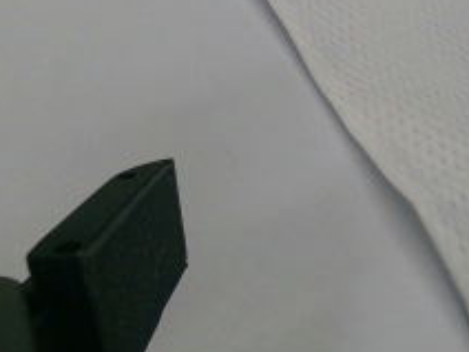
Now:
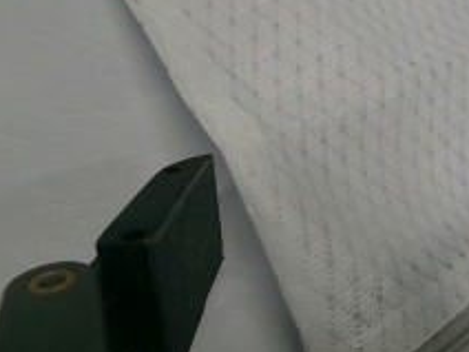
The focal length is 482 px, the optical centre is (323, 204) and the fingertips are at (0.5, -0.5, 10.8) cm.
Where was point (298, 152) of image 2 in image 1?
[450, 204]
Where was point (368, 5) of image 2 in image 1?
out of view
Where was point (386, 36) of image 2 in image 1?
out of view
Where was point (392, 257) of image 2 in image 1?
out of view
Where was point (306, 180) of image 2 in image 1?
[458, 218]
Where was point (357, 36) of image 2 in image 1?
out of view
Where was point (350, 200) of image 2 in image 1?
out of view
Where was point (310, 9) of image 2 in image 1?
[446, 126]
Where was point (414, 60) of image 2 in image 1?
out of view
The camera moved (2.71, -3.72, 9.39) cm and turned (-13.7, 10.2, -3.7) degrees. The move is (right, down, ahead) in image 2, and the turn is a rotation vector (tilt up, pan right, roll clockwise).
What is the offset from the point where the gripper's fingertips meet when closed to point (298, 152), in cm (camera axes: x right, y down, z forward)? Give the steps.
Match in image 1: (450, 204)
Lens distortion: small
With the camera's turn undone = (450, 204) rotated by (13.7, -10.2, 3.7) degrees = (367, 94)
Parallax in x = 367 - 298 = 69 px
Pixels from centre = 367 - 323 = 44 px
Depth = (focal length · move right - pixels from centre · move ahead) / parallax = (482 · 2.71 - 44 · 9.39) / 69 = (1306.22 - 413.16) / 69 = 893.06 / 69 = 12.9 cm
Right of the camera = (x - centre x) · depth / focal length = (298 - 323) · 12.9 / 482 = -0.7 cm
Down from the camera = (y - centre y) · depth / focal length = (152 - 204) · 12.9 / 482 = -1.4 cm
From the fingertips = (right, down, depth) - fingertips = (-0.7, -1.4, 12.9) - (0.5, -0.5, 10.8) = (-1.2, -0.9, 2.1) cm
Between the fingers? no
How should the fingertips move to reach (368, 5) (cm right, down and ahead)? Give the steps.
Match in image 1: out of view, so can't triangulate
Estimated depth ≈ 15.1 cm
Right of the camera = (x - centre x) · depth / focal length = (368 - 323) · 15.1 / 482 = 1.4 cm
Down from the camera = (y - centre y) · depth / focal length = (5 - 204) · 15.1 / 482 = -6.2 cm
From the fingertips = (right, down, depth) - fingertips = (1.4, -6.2, 15.1) - (0.5, -0.5, 10.8) = (0.9, -5.7, 4.3) cm
Between the fingers? no
